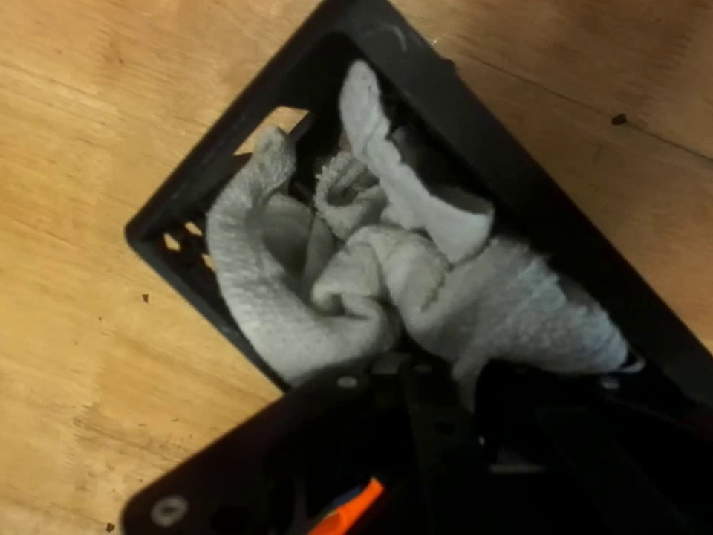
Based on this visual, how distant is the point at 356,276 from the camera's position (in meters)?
0.15

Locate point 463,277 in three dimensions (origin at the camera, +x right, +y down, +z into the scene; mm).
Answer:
(26, 2, 134)

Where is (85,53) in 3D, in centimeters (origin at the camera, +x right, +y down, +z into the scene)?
(-12.2, -9.7, 24.3)

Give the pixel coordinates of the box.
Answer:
(488, 142)

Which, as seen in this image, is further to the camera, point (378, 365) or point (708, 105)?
point (708, 105)

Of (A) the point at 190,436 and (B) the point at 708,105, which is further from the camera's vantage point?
(A) the point at 190,436

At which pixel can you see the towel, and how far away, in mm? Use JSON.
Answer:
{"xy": [383, 267], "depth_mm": 146}

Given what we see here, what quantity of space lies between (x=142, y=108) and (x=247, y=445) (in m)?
0.20

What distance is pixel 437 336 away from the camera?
0.442 ft

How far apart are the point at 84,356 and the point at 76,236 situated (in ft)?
0.21

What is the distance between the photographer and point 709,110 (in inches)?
9.24

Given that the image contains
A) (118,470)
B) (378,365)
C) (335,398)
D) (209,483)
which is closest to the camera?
(209,483)

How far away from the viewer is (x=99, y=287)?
0.891ft

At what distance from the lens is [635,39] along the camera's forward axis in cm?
22.9

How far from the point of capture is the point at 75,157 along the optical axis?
0.26 m

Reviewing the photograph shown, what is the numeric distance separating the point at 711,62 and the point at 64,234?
0.30 m

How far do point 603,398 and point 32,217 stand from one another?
0.26m

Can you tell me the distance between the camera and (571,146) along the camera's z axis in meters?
0.24

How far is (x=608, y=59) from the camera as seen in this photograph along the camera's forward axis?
0.23 m
